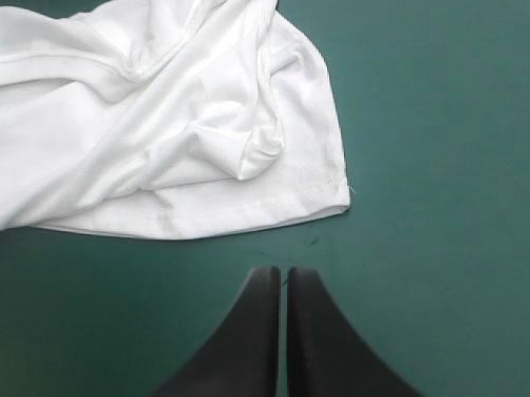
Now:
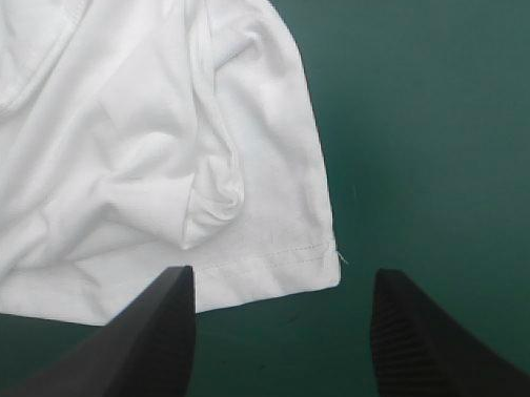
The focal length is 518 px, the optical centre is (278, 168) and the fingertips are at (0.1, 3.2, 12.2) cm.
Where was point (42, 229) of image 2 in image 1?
[140, 162]
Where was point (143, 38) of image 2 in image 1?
[231, 47]
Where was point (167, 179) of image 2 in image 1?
[233, 131]
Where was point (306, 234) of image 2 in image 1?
[326, 174]
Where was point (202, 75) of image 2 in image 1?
[263, 73]
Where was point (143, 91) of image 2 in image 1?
[226, 73]
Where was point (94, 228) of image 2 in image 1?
[179, 159]
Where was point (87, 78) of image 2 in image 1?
[191, 67]
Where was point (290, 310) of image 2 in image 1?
[314, 235]
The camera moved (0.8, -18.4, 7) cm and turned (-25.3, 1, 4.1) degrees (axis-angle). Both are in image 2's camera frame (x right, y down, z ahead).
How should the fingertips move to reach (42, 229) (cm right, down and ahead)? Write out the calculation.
Match in image 1: (140, 162)
Lens distortion: small
Corrected for the turn = (140, 162) rotated by (25.3, -1, -4.1) degrees = (106, -73)
Shift in y = -73 − 229 = -302 px
Pixels from centre = -73 − 168 = -241 px
Depth = (focal length × move down − pixels from centre × move ahead) ÷ shift = (518 × (-18.4) − (-241) × 7) ÷ (-302) = (-9531.2 − (-1687)) ÷ (-302) = -7844.2 ÷ (-302) = 26.0 cm
Right of the camera ≈ -11.7 cm
Down from the camera ≈ 3.0 cm
From the fingertips = (right, down, depth) − fingertips = (-11.7, 3.0, 26.0) − (0.1, 3.2, 12.2) = (-11.8, -0.2, 13.8) cm
Is that point where the fingertips would close? no
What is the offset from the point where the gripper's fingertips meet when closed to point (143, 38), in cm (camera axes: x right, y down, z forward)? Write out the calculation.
Match in image 1: (231, 47)
Lens distortion: small
Corrected for the turn = (231, 47) rotated by (25.3, -1, -4.1) degrees = (189, -238)
Shift in y = -238 − 38 = -276 px
Pixels from centre = -238 − 168 = -406 px
Depth = (focal length × move down − pixels from centre × move ahead) ÷ shift = (518 × (-18.4) − (-406) × 7) ÷ (-276) = (-9531.2 − (-2842)) ÷ (-276) = -6689.2 ÷ (-276) = 24.2 cm
Right of the camera = (x − centre x) × depth ÷ focal length = (143 − 278) × 24.2 ÷ 518 = -6.3 cm
Down from the camera = (y − centre y) × depth ÷ focal length = (38 − 168) × 24.2 ÷ 518 = -6.1 cm
From the fingertips = (right, down, depth) − fingertips = (-6.3, -6.1, 24.2) − (0.1, 3.2, 12.2) = (-6.4, -9.3, 12.0) cm
Is that point where the fingertips would close? no
